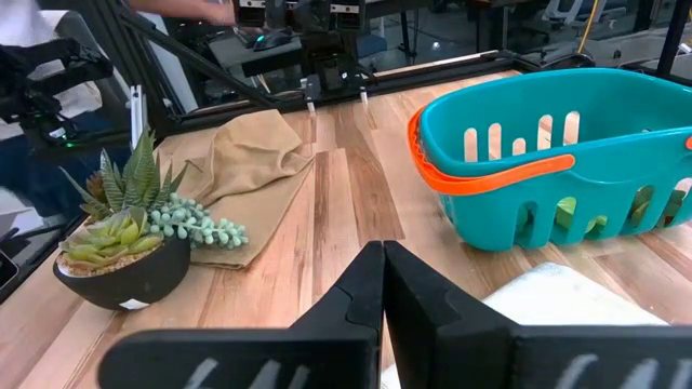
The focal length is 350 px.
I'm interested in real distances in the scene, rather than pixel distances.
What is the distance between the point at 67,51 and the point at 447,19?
10.753ft

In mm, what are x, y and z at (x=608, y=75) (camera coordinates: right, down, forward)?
(245, -115, 333)

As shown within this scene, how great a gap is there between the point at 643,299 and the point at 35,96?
0.960 metres

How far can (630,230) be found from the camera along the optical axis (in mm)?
275

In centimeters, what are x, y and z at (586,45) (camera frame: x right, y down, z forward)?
(230.6, -146.9, 343.2)

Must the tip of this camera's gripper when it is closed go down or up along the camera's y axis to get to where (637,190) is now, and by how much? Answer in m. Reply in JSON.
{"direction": "up", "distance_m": 0.021}

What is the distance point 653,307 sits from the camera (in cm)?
23.0

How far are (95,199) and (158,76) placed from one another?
474 millimetres

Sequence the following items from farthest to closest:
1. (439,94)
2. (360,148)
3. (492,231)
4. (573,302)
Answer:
(439,94), (360,148), (492,231), (573,302)

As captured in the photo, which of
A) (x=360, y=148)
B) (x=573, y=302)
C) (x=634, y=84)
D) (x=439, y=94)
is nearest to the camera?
(x=573, y=302)

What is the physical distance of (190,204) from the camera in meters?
0.322

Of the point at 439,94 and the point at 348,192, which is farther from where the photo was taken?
the point at 439,94

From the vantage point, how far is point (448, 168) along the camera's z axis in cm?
24.9

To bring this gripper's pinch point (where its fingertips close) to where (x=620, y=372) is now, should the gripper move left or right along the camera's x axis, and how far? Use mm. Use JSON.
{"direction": "right", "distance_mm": 17}

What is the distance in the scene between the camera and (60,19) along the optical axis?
1.477 m

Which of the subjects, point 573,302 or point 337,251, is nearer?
point 573,302

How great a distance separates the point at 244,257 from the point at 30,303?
220 millimetres

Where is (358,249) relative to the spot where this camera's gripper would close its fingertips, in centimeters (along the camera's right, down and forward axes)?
(-0.5, 3.2, 21.6)

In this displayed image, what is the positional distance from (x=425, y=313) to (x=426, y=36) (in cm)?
374.4

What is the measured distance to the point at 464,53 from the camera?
3.519 meters

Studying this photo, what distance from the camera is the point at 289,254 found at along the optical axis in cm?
33.4

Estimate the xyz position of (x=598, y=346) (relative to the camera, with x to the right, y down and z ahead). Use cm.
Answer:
(2.5, 1.5, 3.5)

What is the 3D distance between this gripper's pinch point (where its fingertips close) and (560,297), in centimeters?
17.0

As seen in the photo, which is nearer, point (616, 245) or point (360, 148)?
point (616, 245)

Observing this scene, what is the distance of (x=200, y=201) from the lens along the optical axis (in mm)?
432

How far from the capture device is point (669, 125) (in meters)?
0.301
